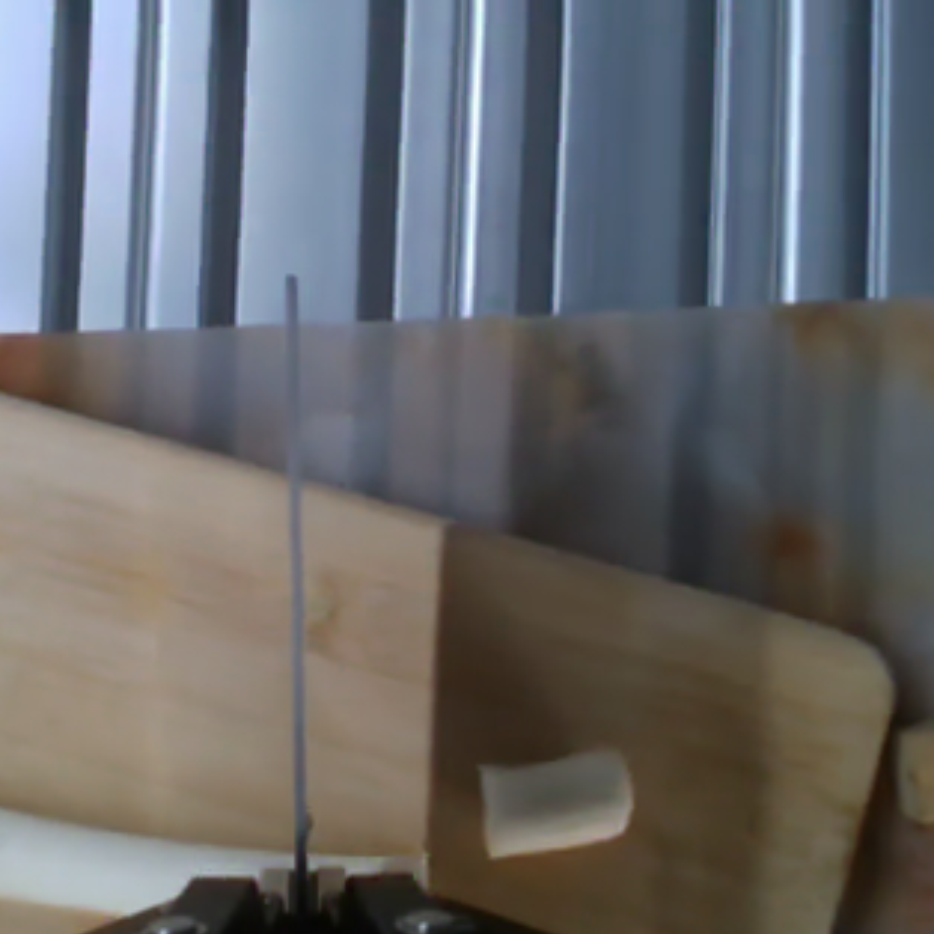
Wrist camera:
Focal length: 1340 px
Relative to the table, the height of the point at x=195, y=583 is 0.02 metres.
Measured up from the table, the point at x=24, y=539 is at 0.02 metres.
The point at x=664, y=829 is 0.02 metres above the table.
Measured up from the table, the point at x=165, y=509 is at 0.02 metres.
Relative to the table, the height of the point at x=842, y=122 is 0.00 metres.
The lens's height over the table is 0.33 metres.
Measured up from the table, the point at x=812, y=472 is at 0.00 metres.
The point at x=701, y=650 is 0.02 metres above the table.
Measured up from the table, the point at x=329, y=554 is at 0.02 metres.
